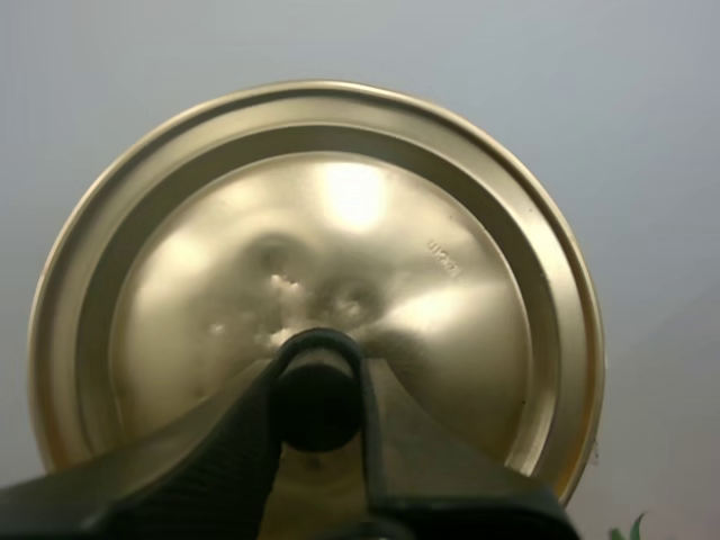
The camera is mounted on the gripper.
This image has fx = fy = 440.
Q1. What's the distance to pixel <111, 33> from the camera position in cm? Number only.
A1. 32.5

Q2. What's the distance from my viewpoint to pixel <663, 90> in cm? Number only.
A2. 35.7

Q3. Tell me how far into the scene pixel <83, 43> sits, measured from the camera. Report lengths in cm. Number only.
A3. 32.3

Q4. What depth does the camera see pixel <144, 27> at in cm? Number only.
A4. 32.6

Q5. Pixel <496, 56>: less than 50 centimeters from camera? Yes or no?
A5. Yes.

